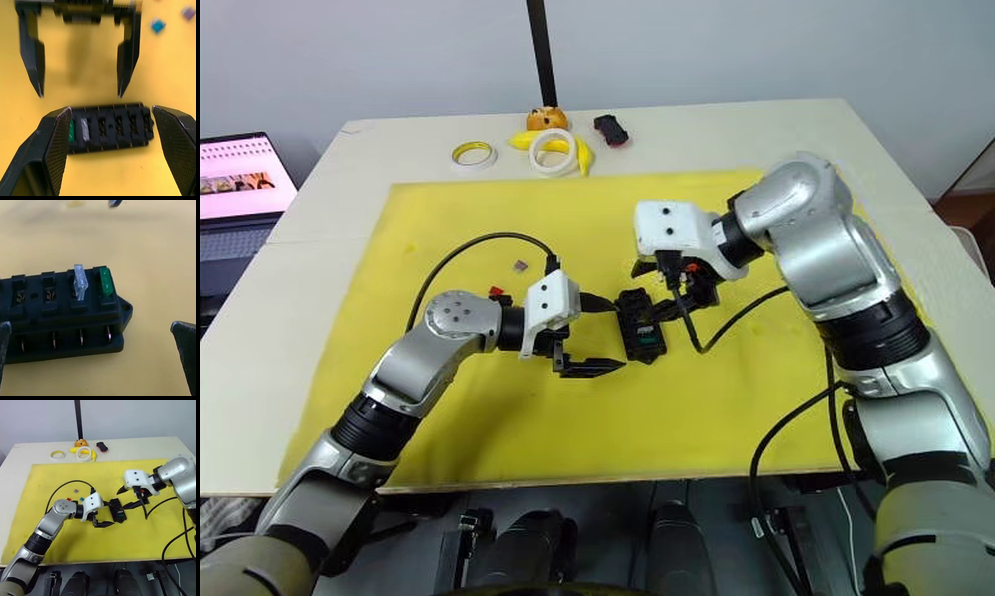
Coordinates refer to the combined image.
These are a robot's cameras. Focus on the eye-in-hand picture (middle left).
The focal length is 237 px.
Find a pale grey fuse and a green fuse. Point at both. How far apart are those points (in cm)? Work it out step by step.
Pale grey fuse: at (79, 280), depth ≈ 12.2 cm
Green fuse: at (105, 280), depth ≈ 12.7 cm
Difference across the image ≈ 1.4 cm
Depth difference = 12.7 - 12.2 = 0.5 cm
Distance = √(difference across the image² + depth difference²) = √(1.4² + 0.5²) = 1.5 cm
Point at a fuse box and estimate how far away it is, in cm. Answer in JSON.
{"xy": [39, 314], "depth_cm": 12.3}
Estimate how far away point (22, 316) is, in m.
0.12
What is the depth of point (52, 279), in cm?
13.3
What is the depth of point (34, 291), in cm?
13.3
